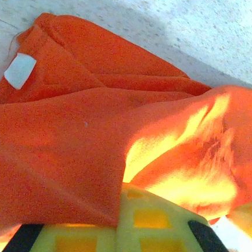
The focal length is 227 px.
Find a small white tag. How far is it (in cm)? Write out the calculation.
Location: (19, 70)
Edges: (10, 84), (30, 55)
Size in pixels = sqrt((30 - 10)**2 + (84 - 55)**2) = 35 px
Physical size ~ 3.1 cm
Distance = focal length * physical size / size in pixels = 227 * 3.1 / 35 = 20.1 cm
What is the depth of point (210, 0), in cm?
32.3
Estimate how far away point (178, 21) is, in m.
0.30
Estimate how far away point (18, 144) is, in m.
0.17
